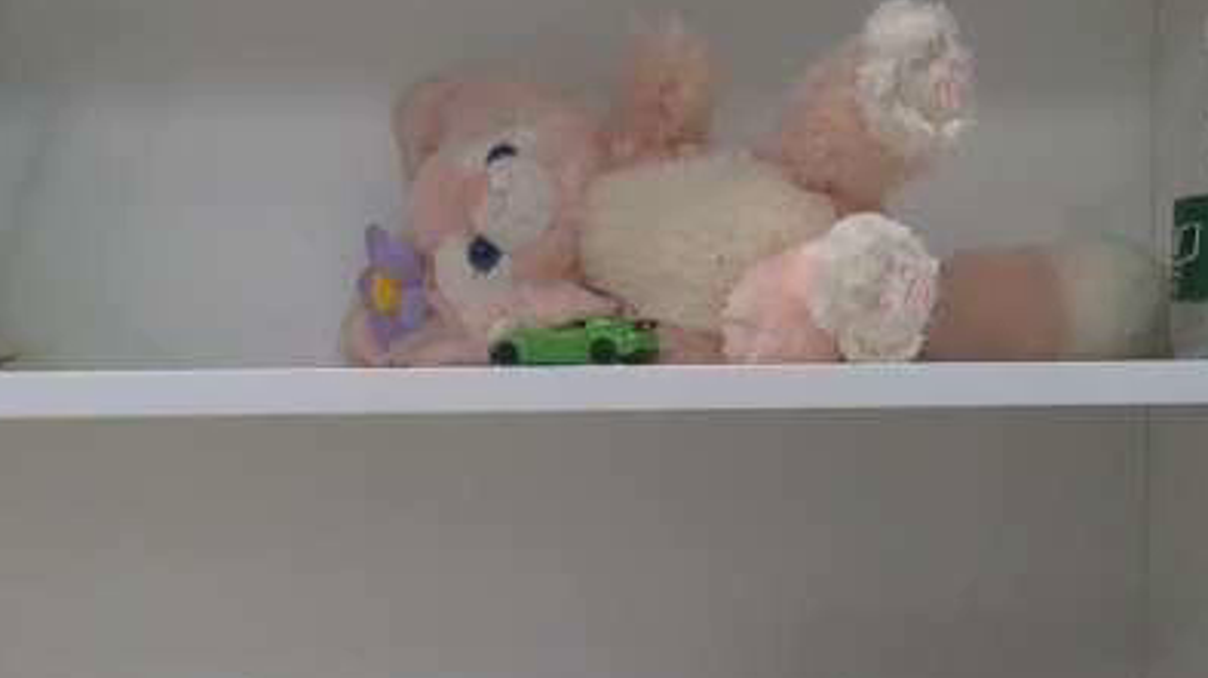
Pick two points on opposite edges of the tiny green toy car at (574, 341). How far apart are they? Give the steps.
Real size ≈ 7.8 cm
Edges: (494, 344), (657, 339)
Apparent size = √((657 − 494)² + (344 − 339)²) = 163 px
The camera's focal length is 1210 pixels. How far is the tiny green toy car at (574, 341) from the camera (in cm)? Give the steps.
Depth = focal length × real size ÷ apparent size = 1210 × 7.8 ÷ 163 = 57.9 cm
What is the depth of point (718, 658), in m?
0.74
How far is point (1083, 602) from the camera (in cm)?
75.9
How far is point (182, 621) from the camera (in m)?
0.72
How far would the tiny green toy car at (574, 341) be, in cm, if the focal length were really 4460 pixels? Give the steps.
Depth = focal length × real size ÷ apparent size = 4460 × 7.8 ÷ 163 = 213.4 cm
